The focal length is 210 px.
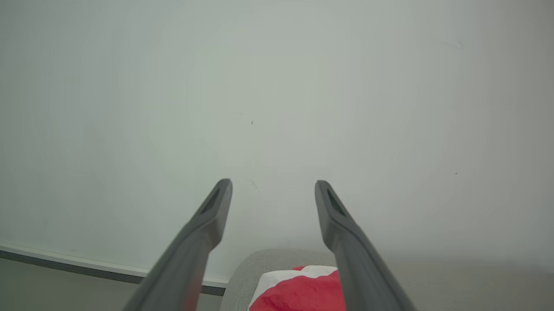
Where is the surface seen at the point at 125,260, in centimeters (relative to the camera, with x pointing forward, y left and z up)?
(69.6, 50.5, -29.8)

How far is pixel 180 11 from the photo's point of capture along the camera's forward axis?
1.458ft

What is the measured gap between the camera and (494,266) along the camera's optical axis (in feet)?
1.956

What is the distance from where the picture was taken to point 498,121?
457mm

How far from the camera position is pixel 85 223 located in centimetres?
65.5

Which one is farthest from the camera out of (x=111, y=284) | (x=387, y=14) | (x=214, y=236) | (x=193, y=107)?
(x=111, y=284)

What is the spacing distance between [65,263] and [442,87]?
1247 millimetres

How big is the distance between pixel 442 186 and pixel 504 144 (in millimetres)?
167

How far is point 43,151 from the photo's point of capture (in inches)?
22.81

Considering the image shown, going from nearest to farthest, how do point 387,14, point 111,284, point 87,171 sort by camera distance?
point 387,14 → point 87,171 → point 111,284

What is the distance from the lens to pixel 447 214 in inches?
21.61

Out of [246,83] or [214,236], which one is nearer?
[214,236]

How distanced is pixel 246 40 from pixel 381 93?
31.7 centimetres

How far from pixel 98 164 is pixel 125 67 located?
284 mm

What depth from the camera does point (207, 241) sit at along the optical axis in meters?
0.081

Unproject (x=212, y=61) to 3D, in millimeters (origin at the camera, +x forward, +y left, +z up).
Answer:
(475, 142, 249)

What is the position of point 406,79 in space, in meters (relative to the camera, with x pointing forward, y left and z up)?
(0.450, -0.285, 0.201)

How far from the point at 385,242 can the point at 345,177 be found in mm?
241

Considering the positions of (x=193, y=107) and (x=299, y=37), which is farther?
(x=193, y=107)

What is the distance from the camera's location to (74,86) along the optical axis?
20.21 inches

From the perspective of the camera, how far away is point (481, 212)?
1.758 ft

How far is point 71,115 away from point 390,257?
97.4cm
